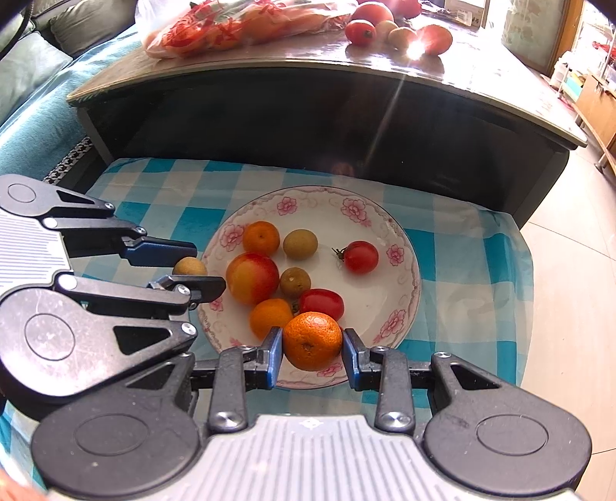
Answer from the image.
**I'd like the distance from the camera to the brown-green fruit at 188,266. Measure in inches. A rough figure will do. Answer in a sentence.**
The range from the camera to the brown-green fruit at 188,266 is 6 inches.

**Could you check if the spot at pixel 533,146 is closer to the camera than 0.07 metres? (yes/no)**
No.

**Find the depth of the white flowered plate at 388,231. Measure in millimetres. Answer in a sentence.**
From the lens, the white flowered plate at 388,231 is about 232 millimetres away.

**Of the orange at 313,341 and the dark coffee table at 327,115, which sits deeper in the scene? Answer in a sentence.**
Between the orange at 313,341 and the dark coffee table at 327,115, the object deeper in the scene is the dark coffee table.

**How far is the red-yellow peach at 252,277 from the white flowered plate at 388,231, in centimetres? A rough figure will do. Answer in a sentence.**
The distance of the red-yellow peach at 252,277 from the white flowered plate at 388,231 is about 12 centimetres.

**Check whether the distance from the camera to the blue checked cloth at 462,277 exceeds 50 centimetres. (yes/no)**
No.

